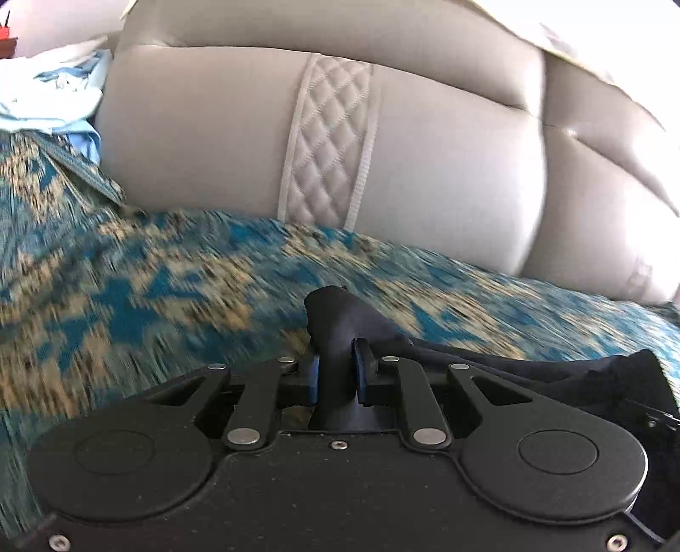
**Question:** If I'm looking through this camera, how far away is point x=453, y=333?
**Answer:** 242 millimetres

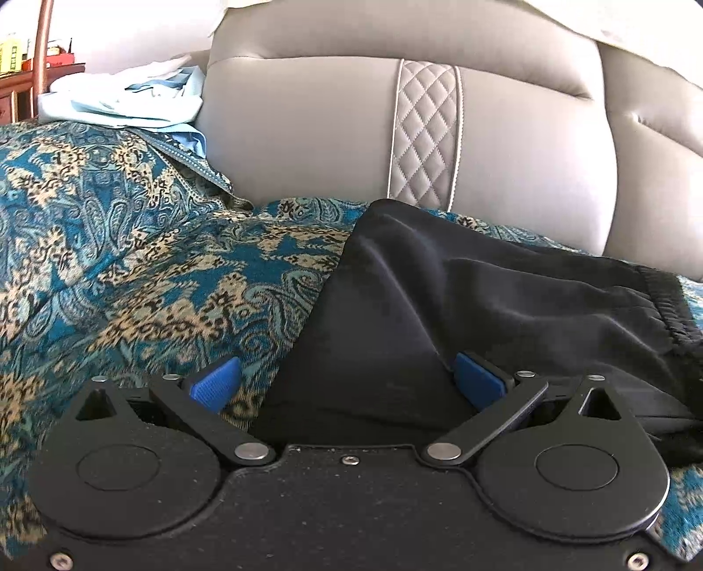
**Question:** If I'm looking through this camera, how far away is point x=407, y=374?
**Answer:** 128 millimetres

